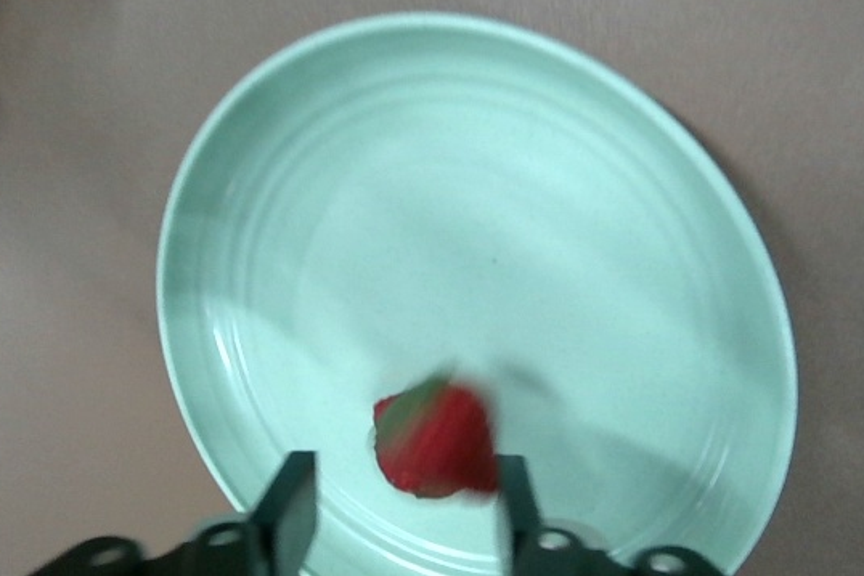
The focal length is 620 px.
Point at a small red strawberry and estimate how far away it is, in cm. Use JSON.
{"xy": [432, 429], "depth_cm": 18.3}
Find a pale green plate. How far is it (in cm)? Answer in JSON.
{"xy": [426, 191], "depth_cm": 19.3}
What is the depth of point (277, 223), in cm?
21.2
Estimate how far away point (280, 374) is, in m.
0.231
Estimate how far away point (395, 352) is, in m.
0.213
